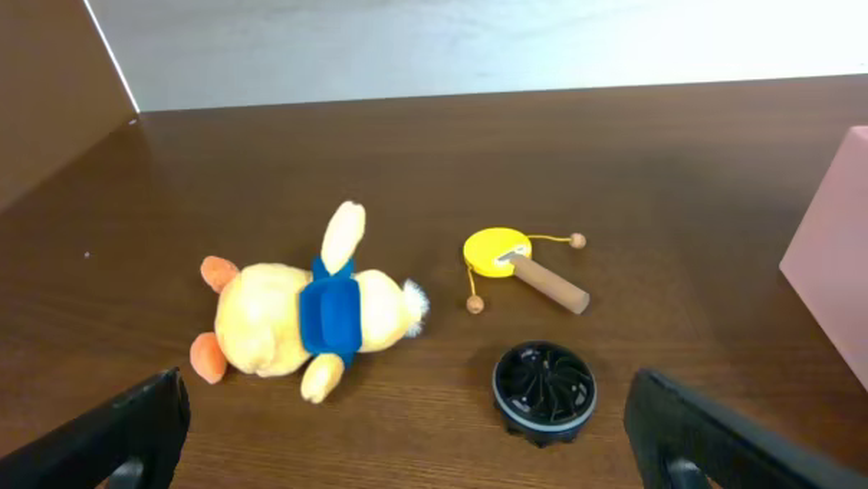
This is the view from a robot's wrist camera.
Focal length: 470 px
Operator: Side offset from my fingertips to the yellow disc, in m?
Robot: right by 0.061
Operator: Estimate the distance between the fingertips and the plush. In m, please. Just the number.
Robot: 0.174
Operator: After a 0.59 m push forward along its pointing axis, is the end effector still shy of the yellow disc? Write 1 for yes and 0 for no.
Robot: 0
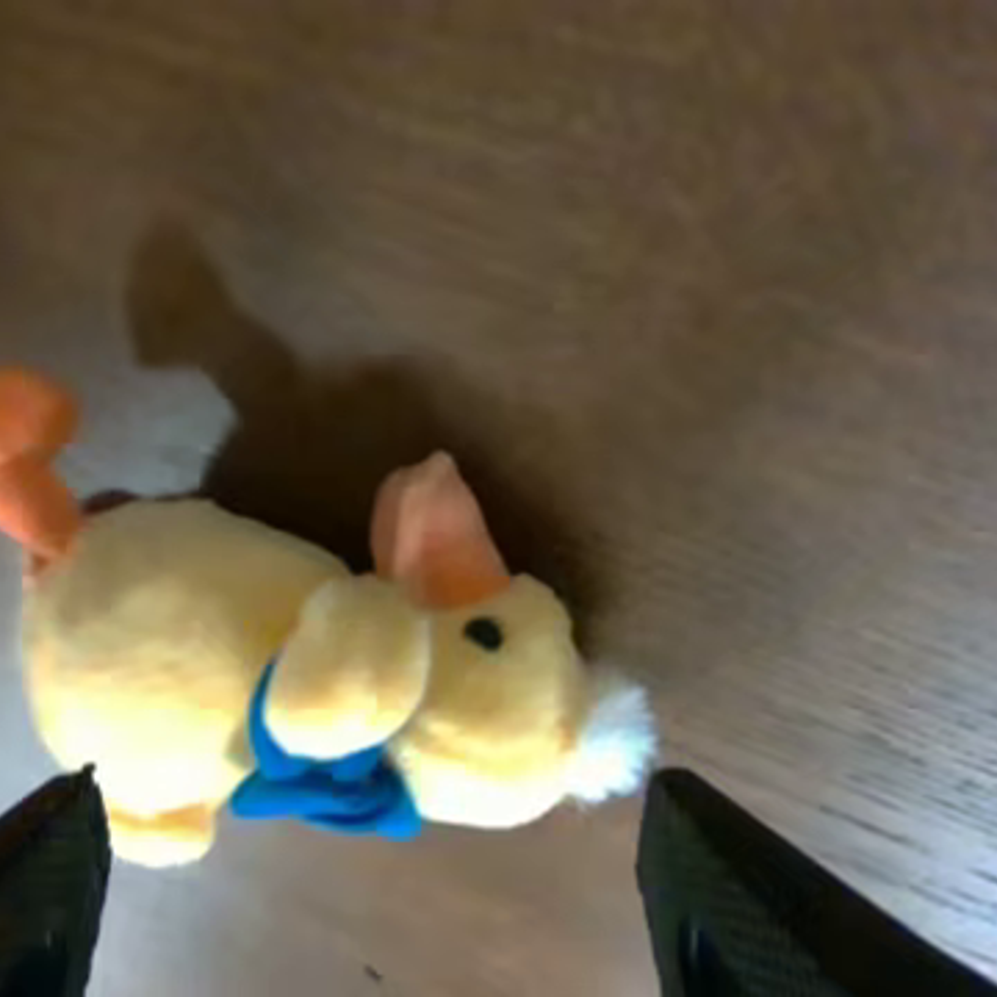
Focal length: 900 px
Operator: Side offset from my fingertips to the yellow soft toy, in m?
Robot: right by 0.021
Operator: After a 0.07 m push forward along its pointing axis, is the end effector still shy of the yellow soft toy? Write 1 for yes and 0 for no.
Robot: 0
